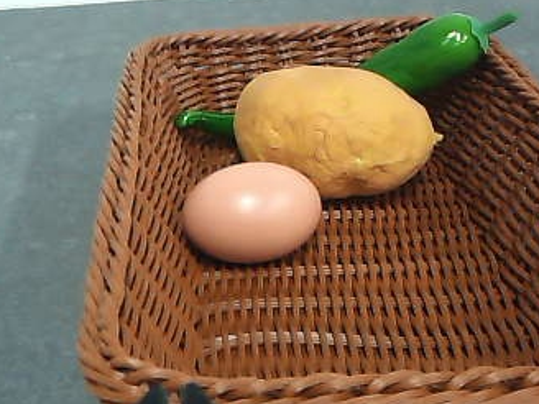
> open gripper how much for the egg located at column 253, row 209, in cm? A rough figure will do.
6 cm
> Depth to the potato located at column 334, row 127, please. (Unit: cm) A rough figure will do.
33 cm
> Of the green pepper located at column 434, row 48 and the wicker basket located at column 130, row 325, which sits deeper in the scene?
The green pepper
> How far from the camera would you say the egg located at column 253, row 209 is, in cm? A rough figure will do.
30 cm
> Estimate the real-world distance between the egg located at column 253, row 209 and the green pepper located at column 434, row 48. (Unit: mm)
144 mm
